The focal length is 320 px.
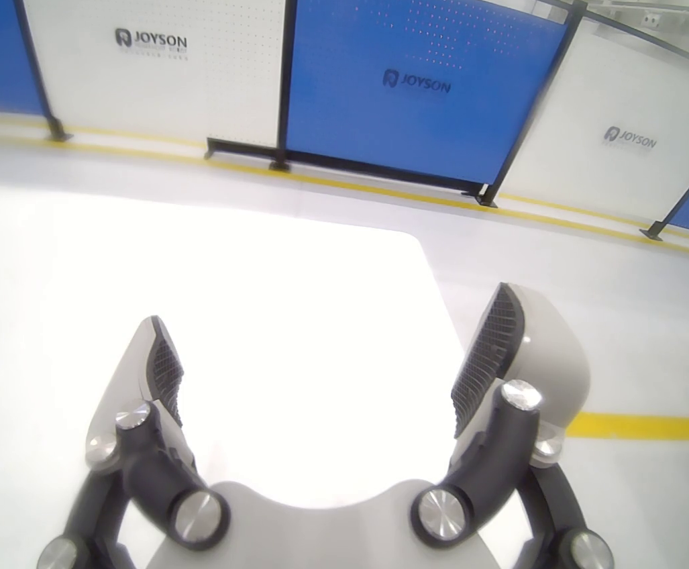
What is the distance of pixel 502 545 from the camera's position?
0.229m

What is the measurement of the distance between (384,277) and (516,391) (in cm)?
38.3

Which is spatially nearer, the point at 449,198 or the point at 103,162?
the point at 103,162

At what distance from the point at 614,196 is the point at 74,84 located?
356.8cm

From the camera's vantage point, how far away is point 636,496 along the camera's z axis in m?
0.949

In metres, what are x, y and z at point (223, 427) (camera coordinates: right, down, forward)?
(-0.103, 0.121, 0.265)

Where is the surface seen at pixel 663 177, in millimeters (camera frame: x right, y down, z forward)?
(2200, -742, 2172)

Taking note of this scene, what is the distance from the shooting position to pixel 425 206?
2.090 metres

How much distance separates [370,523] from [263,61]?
7.020ft

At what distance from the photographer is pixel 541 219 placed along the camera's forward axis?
7.490ft

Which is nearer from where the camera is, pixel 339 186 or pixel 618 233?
pixel 339 186

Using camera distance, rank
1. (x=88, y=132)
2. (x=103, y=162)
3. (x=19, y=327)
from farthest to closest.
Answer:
(x=88, y=132), (x=103, y=162), (x=19, y=327)

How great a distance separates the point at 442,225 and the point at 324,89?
1.029 metres

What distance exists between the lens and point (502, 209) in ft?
7.443

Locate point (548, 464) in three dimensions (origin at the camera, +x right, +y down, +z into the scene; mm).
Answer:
(50, 44, 76)

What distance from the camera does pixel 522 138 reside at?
6.607 ft

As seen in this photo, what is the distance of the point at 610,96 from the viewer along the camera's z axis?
185.6cm

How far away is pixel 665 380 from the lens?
1.346 metres

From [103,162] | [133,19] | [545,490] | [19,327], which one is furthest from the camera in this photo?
[103,162]

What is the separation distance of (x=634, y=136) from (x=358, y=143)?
174.7 cm

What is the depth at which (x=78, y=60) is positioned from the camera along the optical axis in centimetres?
168.1

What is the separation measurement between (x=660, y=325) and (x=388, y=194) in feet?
5.404

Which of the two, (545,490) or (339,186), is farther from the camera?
(339,186)
